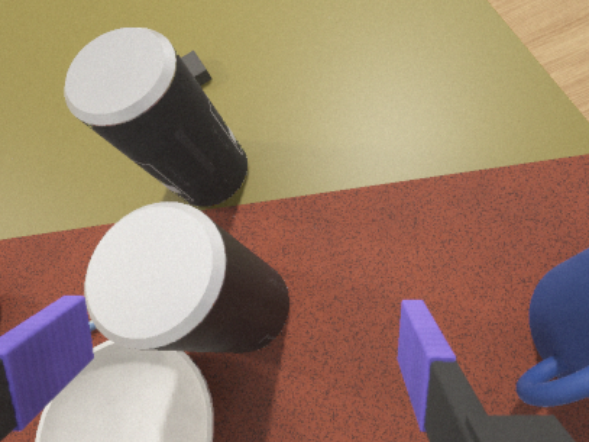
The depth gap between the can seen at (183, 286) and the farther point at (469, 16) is 6.3 inches.
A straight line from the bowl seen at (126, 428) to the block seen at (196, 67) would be 11.6 inches long.
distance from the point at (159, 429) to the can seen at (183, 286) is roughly 6.1 inches
